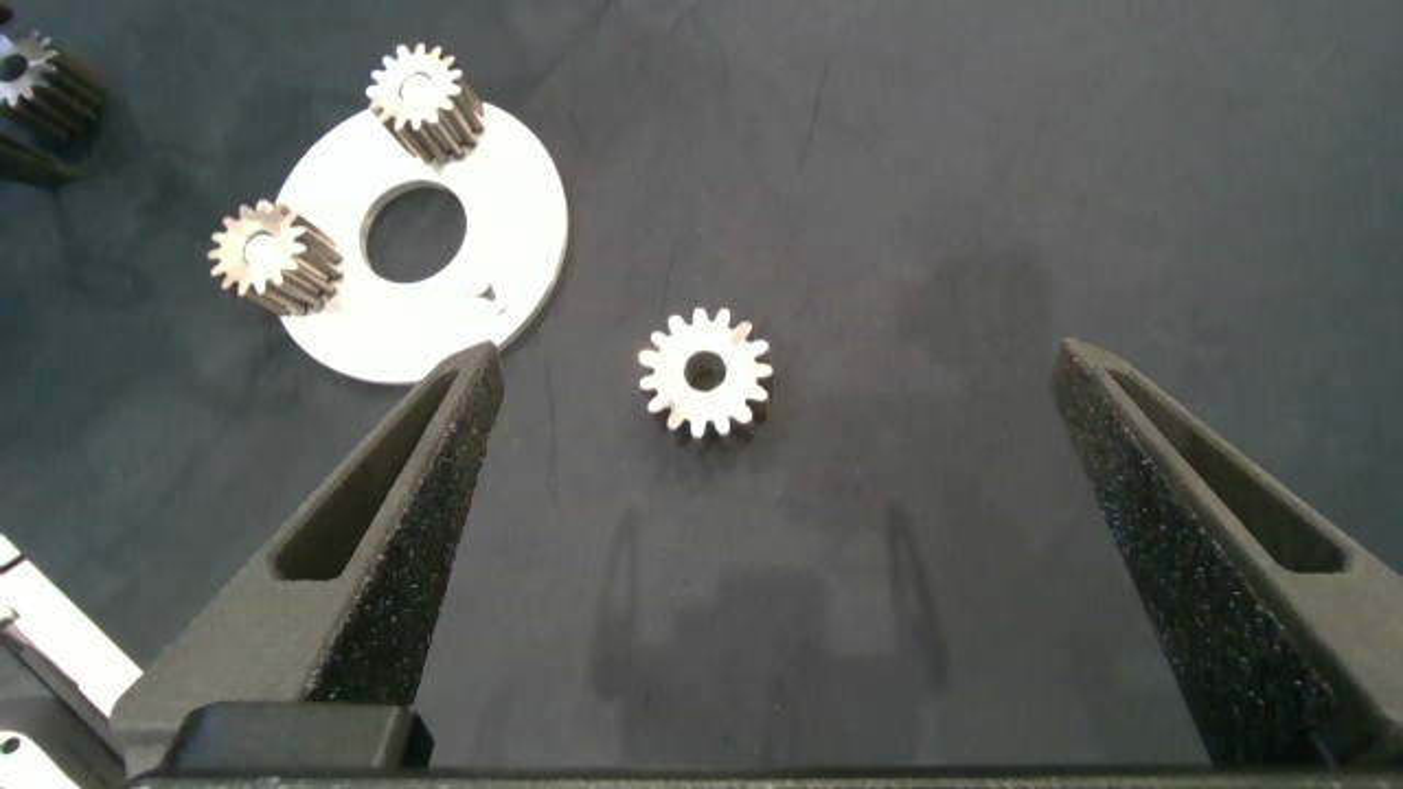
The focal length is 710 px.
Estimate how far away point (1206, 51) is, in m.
0.31
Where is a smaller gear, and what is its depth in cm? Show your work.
Location: (709, 380)
Edge pixels: (643, 376), (770, 376)
Size in the image = 770 - 643 = 127 px
Actual size ≈ 4.8 cm
Depth = focal length × actual size / size in the image = 710 × 4.8 / 127 = 26.8 cm
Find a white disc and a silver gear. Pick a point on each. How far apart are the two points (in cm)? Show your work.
White disc: pixel (386, 329), depth ≈ 30.9 cm
Silver gear: pixel (426, 106), depth ≈ 29.8 cm
Difference in the image plane ≈ 9.6 cm
Depth difference = 30.9 - 29.8 = 1.1 cm
Total distance = √(difference in the image plane² + depth difference²) = √(9.6² + 1.1²) = 9.7 cm
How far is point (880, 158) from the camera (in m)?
0.32
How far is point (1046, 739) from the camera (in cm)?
25.5
